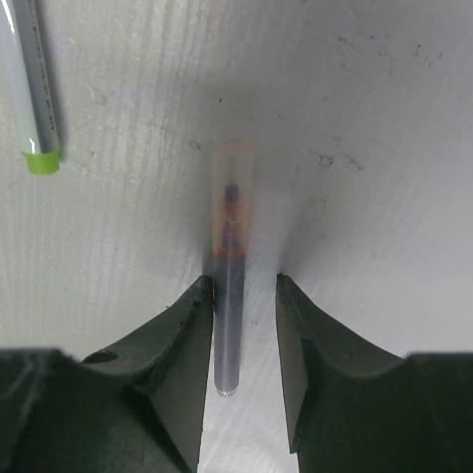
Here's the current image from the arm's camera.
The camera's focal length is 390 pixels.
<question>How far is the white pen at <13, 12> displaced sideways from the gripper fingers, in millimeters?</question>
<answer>55 mm to the left</answer>
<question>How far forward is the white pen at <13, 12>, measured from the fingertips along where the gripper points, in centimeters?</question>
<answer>1.8 cm</answer>
